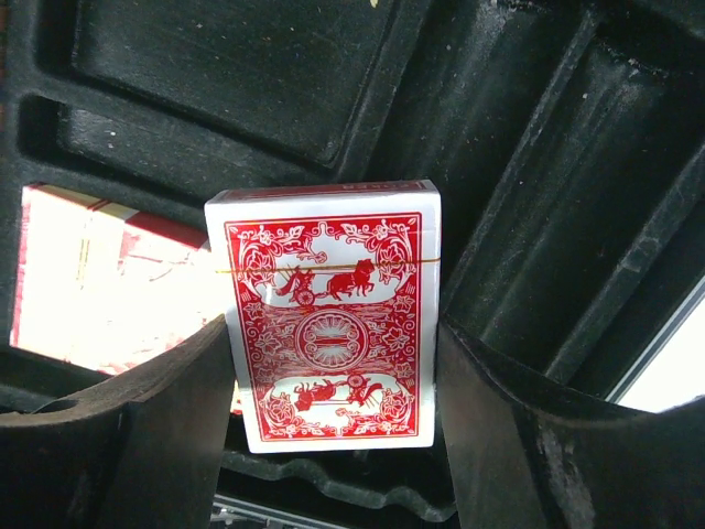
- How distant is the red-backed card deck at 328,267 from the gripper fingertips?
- Roughly 1.3 in.
